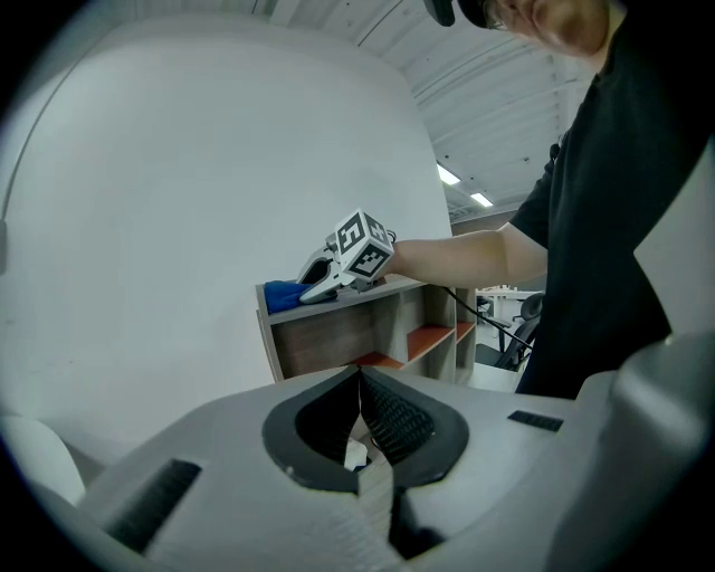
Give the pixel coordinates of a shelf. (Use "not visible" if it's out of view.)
(334, 342)
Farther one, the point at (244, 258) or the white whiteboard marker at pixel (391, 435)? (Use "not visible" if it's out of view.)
not visible
